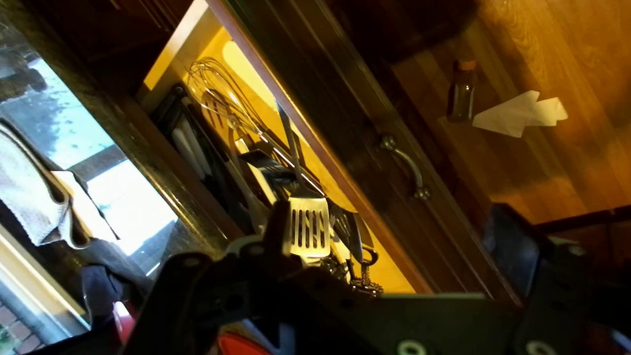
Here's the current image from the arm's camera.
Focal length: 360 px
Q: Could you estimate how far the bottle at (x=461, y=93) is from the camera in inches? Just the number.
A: 43.9
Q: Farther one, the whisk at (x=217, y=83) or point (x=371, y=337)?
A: whisk at (x=217, y=83)
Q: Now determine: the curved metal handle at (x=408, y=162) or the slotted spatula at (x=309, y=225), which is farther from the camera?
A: slotted spatula
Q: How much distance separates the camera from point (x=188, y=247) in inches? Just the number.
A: 24.0
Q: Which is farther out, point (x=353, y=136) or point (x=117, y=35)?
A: point (x=117, y=35)
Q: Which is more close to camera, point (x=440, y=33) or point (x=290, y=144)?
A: point (x=290, y=144)
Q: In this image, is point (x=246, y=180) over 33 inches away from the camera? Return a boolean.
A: false
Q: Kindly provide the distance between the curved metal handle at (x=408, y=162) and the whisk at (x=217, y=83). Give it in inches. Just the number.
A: 12.8
